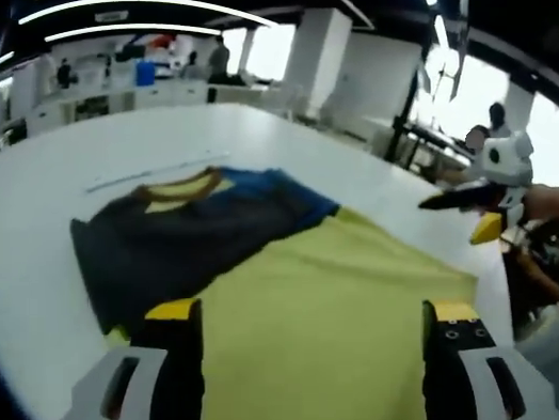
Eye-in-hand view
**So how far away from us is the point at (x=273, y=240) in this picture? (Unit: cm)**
25.0 cm

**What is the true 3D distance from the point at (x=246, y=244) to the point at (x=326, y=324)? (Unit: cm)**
11.3 cm

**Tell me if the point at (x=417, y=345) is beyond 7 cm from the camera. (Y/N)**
Y

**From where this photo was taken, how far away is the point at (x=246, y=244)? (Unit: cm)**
23.4 cm

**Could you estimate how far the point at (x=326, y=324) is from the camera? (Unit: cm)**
17.2 cm

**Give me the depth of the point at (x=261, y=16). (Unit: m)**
4.176 m

